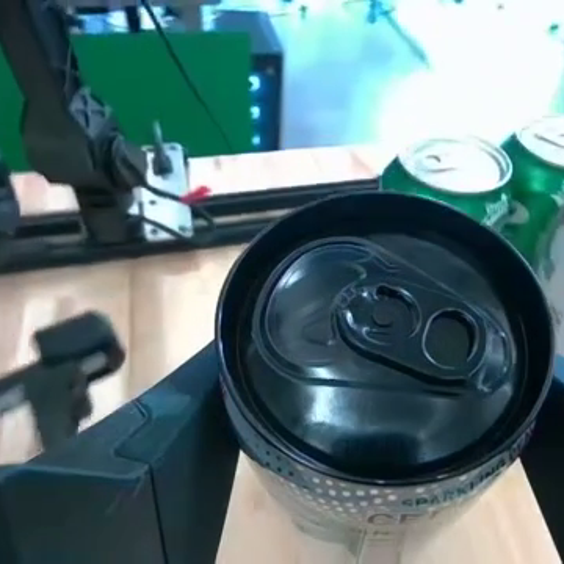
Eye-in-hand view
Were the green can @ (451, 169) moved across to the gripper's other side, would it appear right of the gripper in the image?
no
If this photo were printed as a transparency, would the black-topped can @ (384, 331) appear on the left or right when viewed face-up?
right
